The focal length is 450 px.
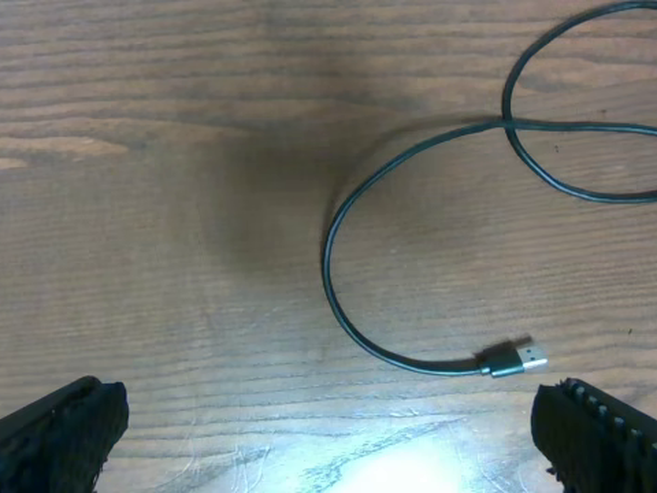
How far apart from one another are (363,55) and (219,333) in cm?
18.8

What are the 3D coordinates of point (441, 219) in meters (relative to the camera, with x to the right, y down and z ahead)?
(0.066, -0.016, 0.261)

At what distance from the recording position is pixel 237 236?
0.261m

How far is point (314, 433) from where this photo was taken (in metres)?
0.247

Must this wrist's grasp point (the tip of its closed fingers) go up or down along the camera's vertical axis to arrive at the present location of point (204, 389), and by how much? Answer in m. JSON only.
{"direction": "down", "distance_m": 0.047}

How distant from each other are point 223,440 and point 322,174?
16.1 centimetres

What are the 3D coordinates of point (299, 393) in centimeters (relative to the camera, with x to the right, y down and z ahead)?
(-1.6, 8.3, 25.0)

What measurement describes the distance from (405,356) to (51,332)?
0.204 meters

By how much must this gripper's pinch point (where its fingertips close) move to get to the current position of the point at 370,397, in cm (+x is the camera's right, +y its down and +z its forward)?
(2.3, 5.1, 15.4)

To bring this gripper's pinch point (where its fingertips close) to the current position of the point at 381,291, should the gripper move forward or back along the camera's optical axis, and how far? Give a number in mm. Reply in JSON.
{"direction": "forward", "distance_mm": 161}

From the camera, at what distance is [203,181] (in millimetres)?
265

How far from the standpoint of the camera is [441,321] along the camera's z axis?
0.254 metres

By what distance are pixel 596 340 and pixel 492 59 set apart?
7.02 inches

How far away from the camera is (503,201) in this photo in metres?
0.261

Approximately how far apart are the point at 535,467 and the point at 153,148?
0.939ft

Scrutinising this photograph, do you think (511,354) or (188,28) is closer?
(511,354)

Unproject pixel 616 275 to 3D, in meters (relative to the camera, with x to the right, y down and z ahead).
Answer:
(0.168, 0.017, 0.256)

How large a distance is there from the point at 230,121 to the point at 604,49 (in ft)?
0.772

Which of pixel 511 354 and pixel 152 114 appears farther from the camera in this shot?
pixel 152 114

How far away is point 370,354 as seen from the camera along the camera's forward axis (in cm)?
25.2

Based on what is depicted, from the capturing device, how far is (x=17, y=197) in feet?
0.869

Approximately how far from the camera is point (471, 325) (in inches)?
9.96

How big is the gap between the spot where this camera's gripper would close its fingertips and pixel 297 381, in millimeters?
162

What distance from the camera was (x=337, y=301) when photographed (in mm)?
254
